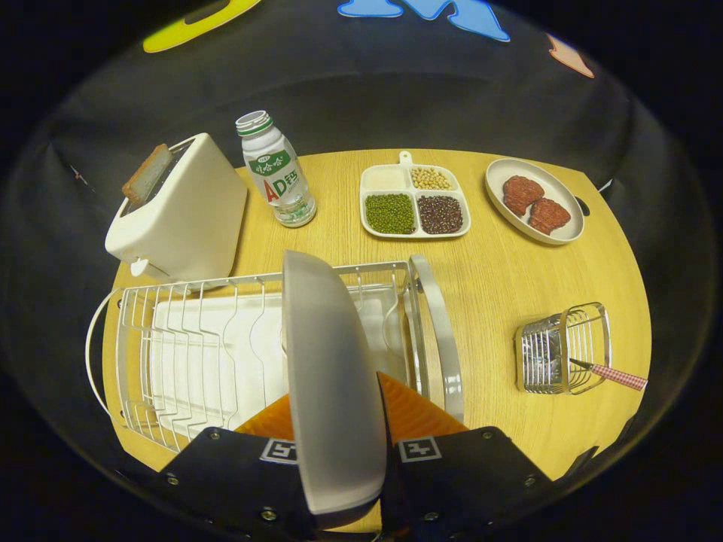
Query: In this picture, how far from the camera is point (455, 250)?
Options: 64.8 cm | 132.0 cm | 269.0 cm | 31.8 cm
Result: 31.8 cm
Query: What distance is the tabletop at (499, 278) from the camera at?
Options: 29.4 cm | 14.1 cm
Result: 29.4 cm
Query: Going by depth from the camera, is point (194, 277) the nearer one relative to the white toaster at (183, 214)?
Options: Yes | No
Result: No
Query: Let me know whether the dish rack at (197, 346) is farther from the camera than 70 cm.
Options: No | Yes
Result: No
Query: Is the small bottle at (277, 169) less than 16 cm away from where the picture was taken?
Options: Yes | No
Result: No
Query: What is the direct line distance between the tabletop at (499, 278) and the small bottle at (277, 169)?
Options: 31.4 cm | 15.1 cm
Result: 31.4 cm
Query: does the camera sit more than 10 cm from point (266, 198)
Options: No | Yes
Result: Yes
Query: What is the depth value of point (349, 109)?
Options: 24.5 cm | 37.9 cm
Result: 37.9 cm
